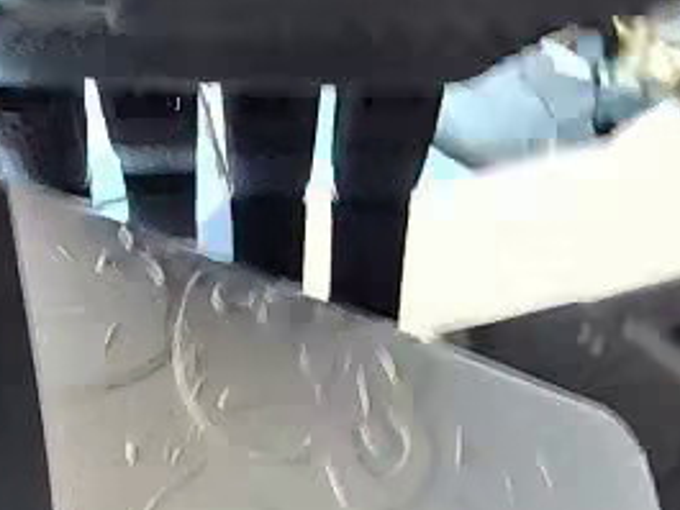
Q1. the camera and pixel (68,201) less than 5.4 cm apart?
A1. no

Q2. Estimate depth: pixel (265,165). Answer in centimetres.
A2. 13.6

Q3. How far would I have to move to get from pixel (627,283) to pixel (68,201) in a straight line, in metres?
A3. 0.379

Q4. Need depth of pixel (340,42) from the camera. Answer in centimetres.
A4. 7.3

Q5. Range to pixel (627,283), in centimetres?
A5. 44.4

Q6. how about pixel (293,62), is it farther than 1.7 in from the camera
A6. yes

